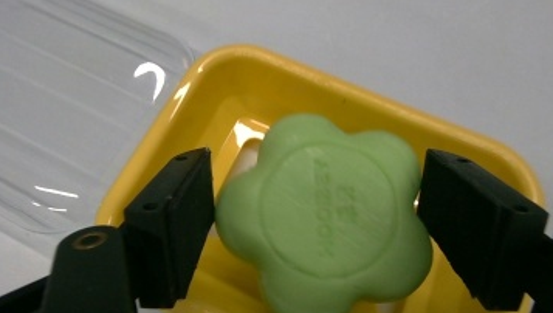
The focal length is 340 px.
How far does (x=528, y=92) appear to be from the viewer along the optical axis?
0.162 meters

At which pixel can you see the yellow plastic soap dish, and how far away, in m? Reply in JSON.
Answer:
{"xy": [457, 138], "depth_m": 0.114}

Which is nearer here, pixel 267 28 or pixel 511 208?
pixel 511 208

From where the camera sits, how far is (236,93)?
137 millimetres

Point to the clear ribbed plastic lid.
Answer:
(54,121)

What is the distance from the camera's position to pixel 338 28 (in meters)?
0.175

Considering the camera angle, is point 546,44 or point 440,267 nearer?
point 440,267

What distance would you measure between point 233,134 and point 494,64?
0.138m

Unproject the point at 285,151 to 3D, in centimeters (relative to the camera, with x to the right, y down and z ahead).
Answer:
(0.3, -0.2, 10.1)

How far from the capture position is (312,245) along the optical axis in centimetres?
9.0

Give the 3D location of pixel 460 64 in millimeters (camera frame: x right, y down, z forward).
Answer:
(94, -47, 168)

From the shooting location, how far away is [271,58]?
0.124 metres

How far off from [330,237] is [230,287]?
0.051m

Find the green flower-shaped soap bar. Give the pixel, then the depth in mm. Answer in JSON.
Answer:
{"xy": [324, 237], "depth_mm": 91}

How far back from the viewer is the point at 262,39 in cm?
17.2

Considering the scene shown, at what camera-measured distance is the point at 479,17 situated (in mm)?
178

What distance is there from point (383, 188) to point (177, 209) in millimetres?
58

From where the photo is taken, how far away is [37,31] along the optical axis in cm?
17.2

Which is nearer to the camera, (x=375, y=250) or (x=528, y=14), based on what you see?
(x=375, y=250)

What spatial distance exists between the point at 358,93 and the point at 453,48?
8.8 cm
